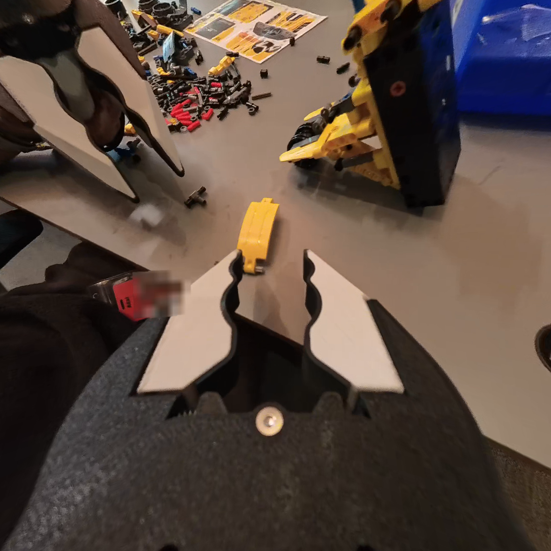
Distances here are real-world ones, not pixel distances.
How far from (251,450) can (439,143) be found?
0.17 metres

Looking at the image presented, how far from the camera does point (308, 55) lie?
29.2 cm

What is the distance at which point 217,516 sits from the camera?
0.04 m

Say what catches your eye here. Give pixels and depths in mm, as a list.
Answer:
- curved yellow panel (258, 232): 175 mm
- blue bin (504, 56): 164 mm

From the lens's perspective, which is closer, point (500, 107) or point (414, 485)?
point (414, 485)

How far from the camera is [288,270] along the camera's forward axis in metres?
0.18

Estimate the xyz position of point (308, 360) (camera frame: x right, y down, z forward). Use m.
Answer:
(0.010, 0.027, 0.073)

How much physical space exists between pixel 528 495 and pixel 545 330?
57.0cm

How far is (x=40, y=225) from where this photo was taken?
1.161 feet

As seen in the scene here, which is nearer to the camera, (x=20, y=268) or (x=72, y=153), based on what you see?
(x=72, y=153)

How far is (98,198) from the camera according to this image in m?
0.24

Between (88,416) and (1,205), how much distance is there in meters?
1.07

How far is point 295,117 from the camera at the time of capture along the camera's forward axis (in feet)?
0.81

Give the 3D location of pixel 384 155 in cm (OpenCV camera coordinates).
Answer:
(7.4, -8.1, 15.7)

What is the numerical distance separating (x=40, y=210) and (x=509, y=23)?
1.788ft

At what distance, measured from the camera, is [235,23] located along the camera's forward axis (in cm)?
35.3

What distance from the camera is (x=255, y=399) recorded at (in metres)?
0.18

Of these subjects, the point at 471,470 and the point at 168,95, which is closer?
the point at 471,470
